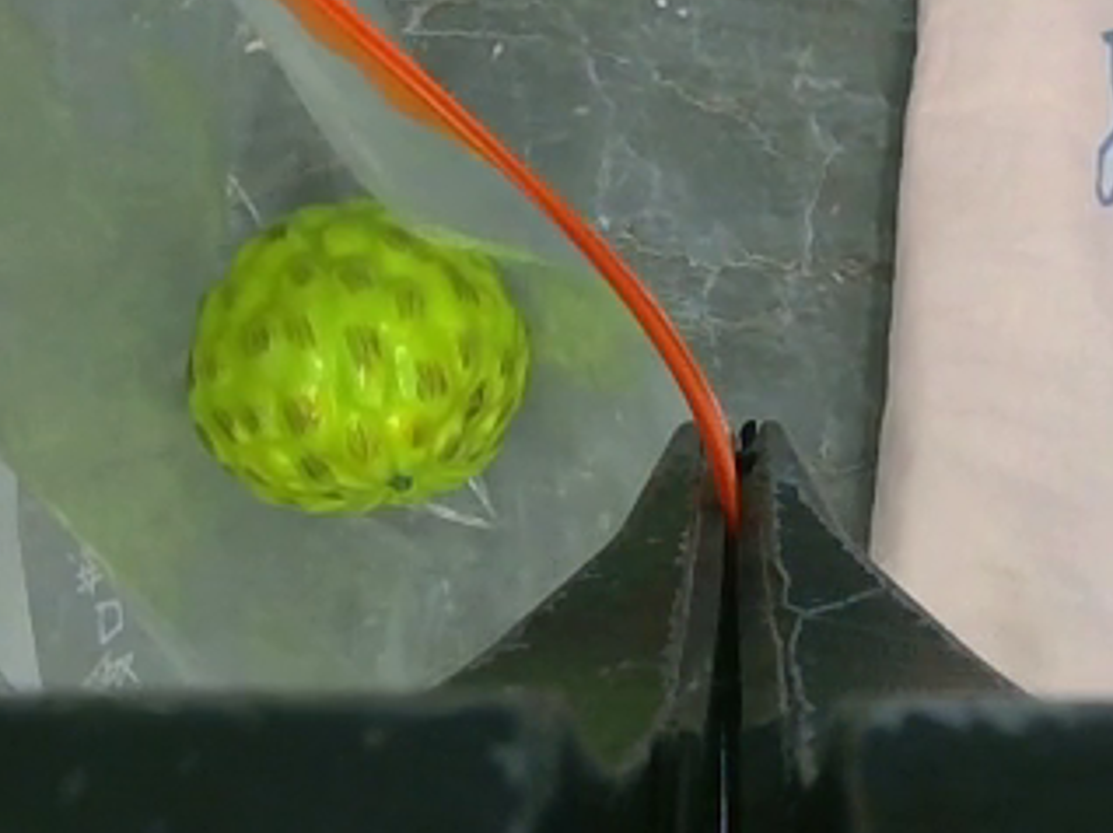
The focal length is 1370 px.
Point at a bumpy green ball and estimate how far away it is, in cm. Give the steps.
Location: (365, 351)
Edges: (208, 295), (502, 442)
Size in the image = sqrt((502 - 208)**2 + (442 - 295)**2) = 329 px
Real size ~ 7.4 cm
Distance = focal length * real size / size in the image = 1370 * 7.4 / 329 = 30.8 cm
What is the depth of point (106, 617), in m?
0.347
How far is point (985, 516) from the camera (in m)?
0.412
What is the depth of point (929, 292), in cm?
42.3
